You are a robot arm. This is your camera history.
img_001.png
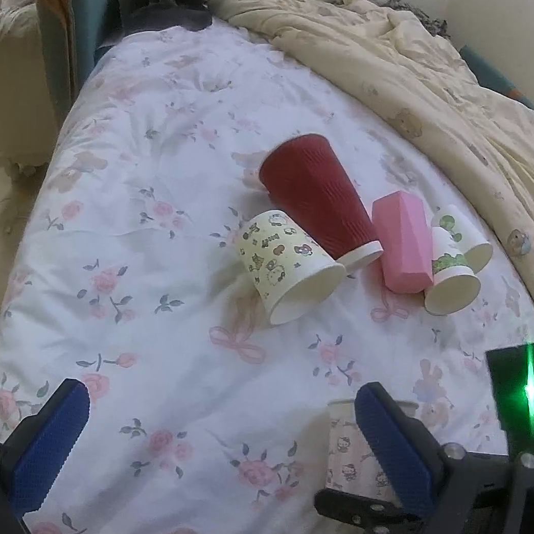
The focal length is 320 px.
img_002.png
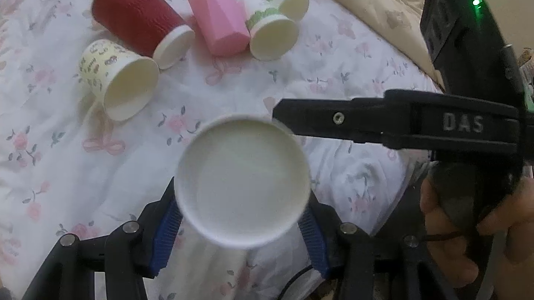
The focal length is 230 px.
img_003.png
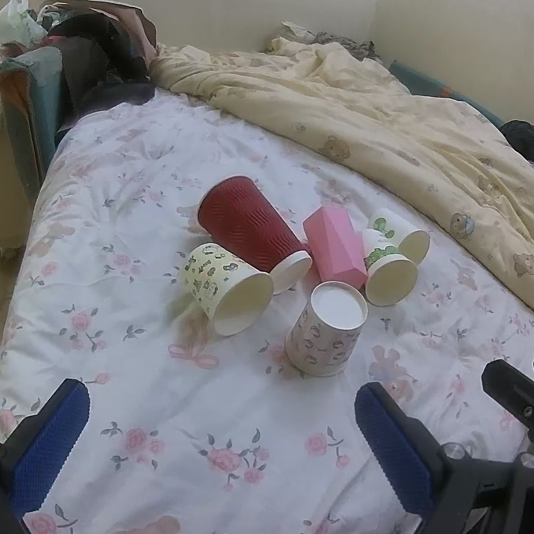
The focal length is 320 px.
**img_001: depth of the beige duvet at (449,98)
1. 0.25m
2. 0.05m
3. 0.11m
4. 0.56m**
4.

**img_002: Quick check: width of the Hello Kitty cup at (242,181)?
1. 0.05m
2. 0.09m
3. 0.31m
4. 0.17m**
1.

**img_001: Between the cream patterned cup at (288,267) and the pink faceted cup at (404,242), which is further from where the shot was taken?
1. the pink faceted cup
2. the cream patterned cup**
1.

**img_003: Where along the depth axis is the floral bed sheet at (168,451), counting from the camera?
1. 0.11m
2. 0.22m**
2.

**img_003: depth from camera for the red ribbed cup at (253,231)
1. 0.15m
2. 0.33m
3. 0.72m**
2.

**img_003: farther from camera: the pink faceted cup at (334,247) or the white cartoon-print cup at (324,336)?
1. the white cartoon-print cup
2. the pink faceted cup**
2.

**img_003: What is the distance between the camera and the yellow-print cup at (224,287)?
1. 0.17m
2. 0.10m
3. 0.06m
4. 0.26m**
4.

